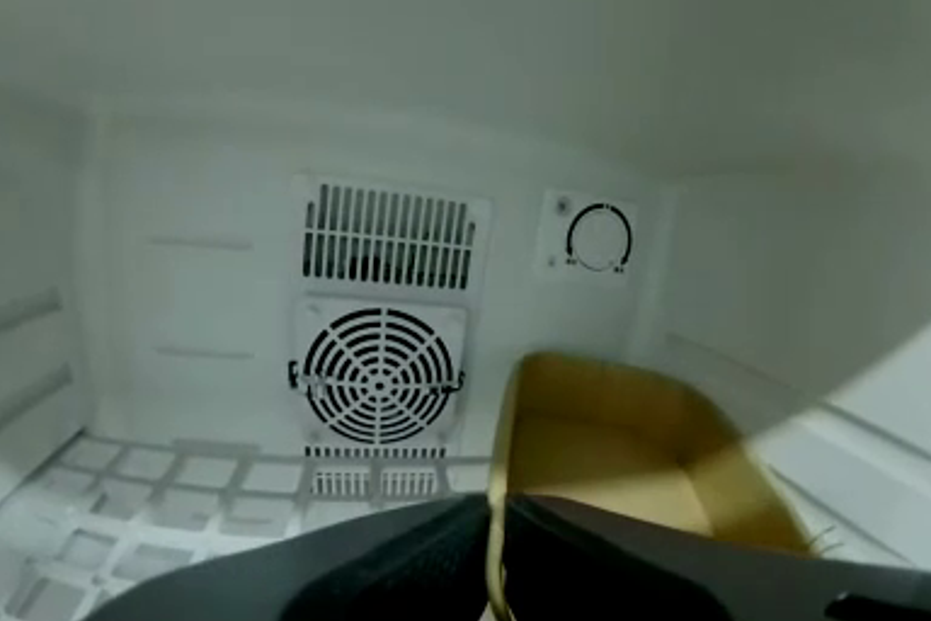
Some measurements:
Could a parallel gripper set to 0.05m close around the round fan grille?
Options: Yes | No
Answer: No
